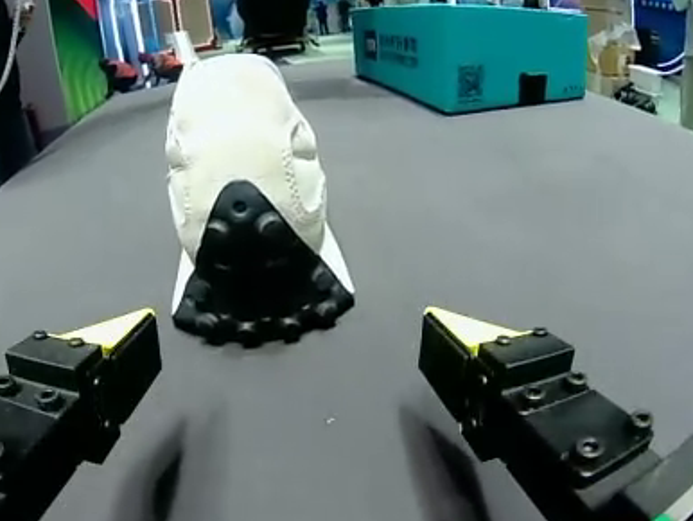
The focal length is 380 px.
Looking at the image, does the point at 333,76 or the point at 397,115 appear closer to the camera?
the point at 397,115

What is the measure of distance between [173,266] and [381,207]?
14.9 centimetres

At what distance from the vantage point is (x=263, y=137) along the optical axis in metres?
0.14

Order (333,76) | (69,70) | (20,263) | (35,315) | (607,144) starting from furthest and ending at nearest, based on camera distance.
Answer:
(69,70)
(333,76)
(607,144)
(20,263)
(35,315)

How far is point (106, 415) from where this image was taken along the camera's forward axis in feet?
0.24

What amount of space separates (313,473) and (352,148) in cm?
31.6

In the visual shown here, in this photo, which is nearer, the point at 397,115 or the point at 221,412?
the point at 221,412

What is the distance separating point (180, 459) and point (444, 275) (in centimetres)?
15.8

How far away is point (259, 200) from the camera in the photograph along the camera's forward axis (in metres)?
0.14

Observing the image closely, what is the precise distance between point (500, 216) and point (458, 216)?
3.1 centimetres

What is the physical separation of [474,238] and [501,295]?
0.06 m

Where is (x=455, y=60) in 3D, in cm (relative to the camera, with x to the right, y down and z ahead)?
(14.2, -23.6, 40.8)

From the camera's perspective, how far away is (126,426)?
12.8 cm

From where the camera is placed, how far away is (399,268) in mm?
216

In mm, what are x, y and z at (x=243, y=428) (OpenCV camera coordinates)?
(-37, 67, 135)

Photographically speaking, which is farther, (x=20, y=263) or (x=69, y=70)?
(x=69, y=70)

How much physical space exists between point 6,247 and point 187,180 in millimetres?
242

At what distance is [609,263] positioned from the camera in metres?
0.20

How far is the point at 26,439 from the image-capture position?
43mm

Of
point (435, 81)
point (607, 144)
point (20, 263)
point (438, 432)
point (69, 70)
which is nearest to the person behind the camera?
point (438, 432)

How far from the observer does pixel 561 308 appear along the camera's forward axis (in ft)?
0.58

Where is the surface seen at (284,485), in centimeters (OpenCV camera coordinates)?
(-1.8, 8.1, 11.6)

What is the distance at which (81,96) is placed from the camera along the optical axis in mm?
3642
